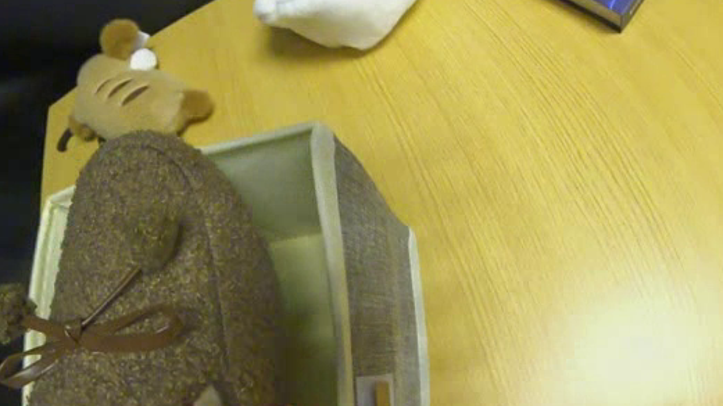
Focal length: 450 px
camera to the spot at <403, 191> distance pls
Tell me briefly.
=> It's roughly 35.5 centimetres from the lens.
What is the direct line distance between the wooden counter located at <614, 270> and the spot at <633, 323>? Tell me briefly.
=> Approximately 4.5 centimetres.
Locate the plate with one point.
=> I don't see the plate anywhere in the frame.
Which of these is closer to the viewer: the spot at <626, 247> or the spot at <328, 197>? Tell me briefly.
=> I'd say the spot at <328, 197>.
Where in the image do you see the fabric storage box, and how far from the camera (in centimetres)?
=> <372, 270>, 19.4 centimetres
